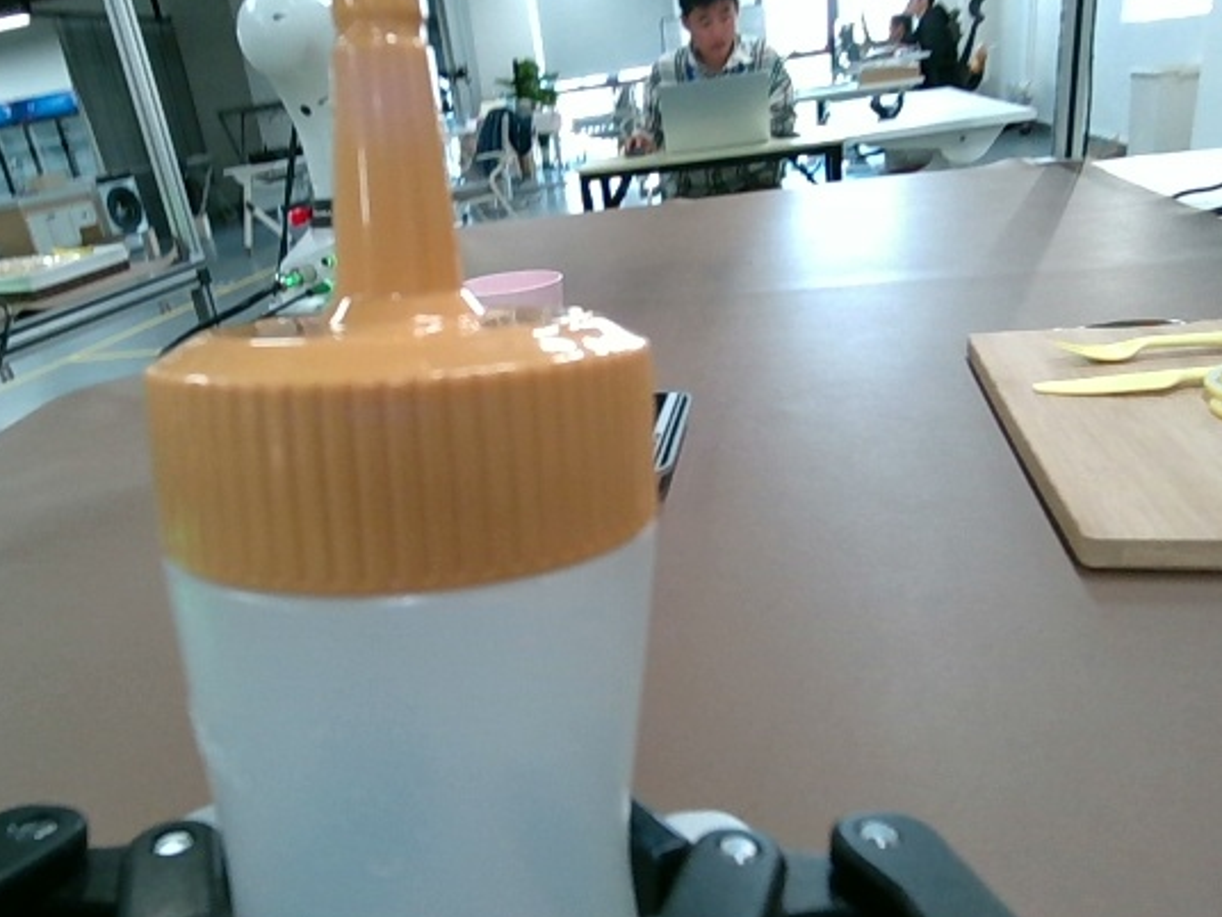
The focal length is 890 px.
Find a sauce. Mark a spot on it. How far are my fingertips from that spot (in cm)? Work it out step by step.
Where the fingertips would meet: at (481, 763), depth ~ 16.4 cm
Sauce: at (409, 644), depth ~ 7.7 cm
Forward = object depth - fingertip depth = 7.7 - 16.4 = -8.7 cm
Right of the fingertips ~ -0.1 cm
Down from the fingertips ~ -4.2 cm
Total distance = sqrt(forward**2 + right**2 + down**2) = sqrt((-8.7)**2 + (-0.1)**2 + (-4.2)**2) = 9.7 cm
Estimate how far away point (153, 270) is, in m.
2.030
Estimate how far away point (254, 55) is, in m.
1.015
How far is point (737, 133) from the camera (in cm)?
260.6
